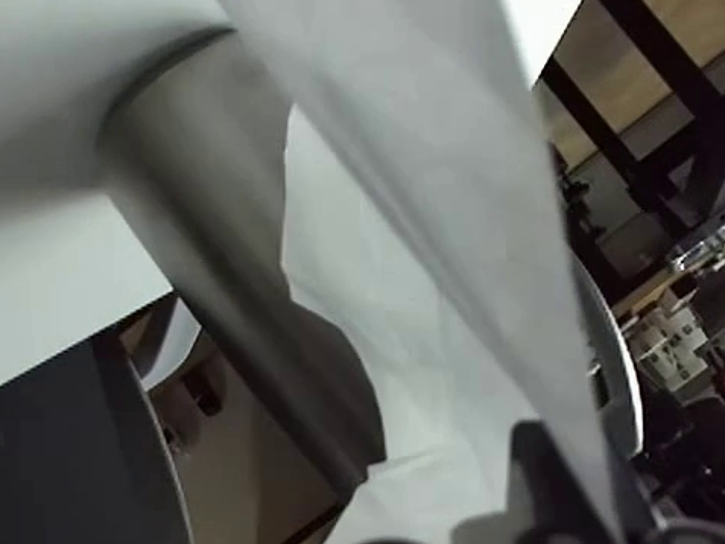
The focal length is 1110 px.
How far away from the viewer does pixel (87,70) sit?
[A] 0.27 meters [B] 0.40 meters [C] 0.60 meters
[B]
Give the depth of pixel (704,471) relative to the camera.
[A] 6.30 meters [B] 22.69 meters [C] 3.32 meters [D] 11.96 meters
[C]
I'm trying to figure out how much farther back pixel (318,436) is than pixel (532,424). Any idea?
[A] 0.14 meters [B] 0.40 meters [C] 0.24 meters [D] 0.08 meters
[C]
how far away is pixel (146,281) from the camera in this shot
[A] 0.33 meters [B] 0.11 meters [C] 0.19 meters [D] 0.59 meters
[D]
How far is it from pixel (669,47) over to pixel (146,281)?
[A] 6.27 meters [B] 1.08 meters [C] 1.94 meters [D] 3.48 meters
[B]
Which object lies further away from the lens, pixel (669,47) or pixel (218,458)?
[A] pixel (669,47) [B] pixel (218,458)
[B]
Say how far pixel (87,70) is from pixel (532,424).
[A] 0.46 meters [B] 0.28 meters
[B]
